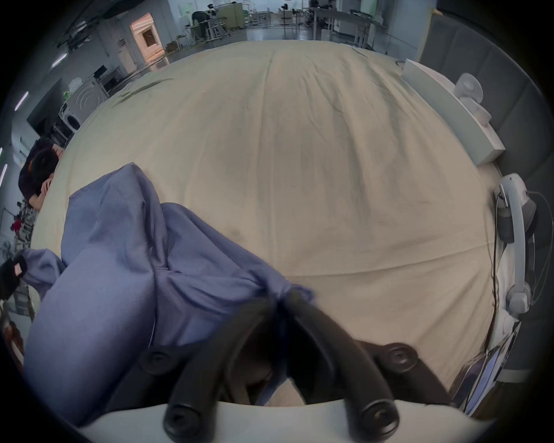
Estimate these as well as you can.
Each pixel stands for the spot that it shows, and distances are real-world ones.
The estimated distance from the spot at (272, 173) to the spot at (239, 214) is 4.5 cm.
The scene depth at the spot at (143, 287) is 9.6 cm.
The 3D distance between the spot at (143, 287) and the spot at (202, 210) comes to 8.2 cm.
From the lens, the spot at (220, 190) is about 13.2 cm away.
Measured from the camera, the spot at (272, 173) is 13.6 cm away.
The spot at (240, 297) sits 10.3 cm from the camera.
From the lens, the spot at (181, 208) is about 12.6 cm away.
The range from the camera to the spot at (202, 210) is 12.7 cm.
